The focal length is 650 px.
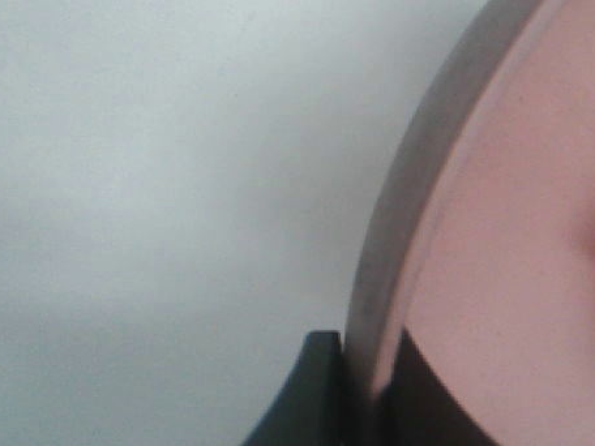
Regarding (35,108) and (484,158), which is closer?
(484,158)

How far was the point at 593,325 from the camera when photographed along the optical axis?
5.13 inches

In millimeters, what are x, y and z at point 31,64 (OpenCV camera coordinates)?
(-67, -40, 170)

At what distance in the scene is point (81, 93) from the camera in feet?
0.583

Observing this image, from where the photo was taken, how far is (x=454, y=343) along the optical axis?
0.385ft

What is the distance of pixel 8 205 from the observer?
0.178 meters

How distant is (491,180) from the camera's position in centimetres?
11.2

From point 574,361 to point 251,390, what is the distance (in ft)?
0.419

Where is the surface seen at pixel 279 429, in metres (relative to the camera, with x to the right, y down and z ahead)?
(-0.002, 0.026, 0.083)

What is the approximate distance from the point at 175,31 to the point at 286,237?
7.4cm

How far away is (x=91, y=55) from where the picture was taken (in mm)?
176

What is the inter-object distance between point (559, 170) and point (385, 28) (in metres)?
0.108

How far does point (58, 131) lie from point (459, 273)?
0.383 feet

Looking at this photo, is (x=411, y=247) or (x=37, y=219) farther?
(x=37, y=219)

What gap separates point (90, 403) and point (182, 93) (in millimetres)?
98

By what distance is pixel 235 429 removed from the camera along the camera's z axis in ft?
0.766

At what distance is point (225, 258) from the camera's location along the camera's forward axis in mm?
212

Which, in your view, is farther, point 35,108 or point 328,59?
point 328,59

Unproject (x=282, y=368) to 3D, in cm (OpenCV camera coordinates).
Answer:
(-0.5, 5.2, 23.4)

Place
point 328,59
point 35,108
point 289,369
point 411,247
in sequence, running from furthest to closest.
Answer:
point 289,369 > point 328,59 > point 35,108 > point 411,247

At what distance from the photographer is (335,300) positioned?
0.235m

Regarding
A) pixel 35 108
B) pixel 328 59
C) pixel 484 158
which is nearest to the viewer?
pixel 484 158

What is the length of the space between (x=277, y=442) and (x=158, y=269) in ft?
0.426
